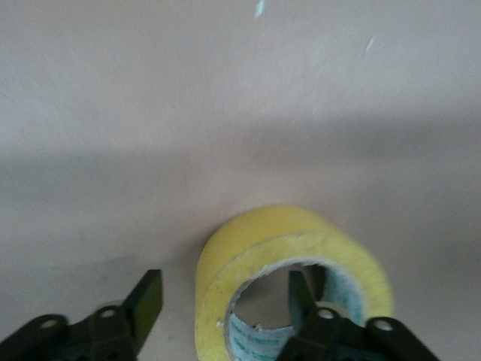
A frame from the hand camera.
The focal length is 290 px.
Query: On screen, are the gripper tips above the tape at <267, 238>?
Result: no
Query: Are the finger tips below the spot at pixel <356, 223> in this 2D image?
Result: yes
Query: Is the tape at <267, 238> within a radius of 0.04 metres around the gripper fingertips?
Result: no
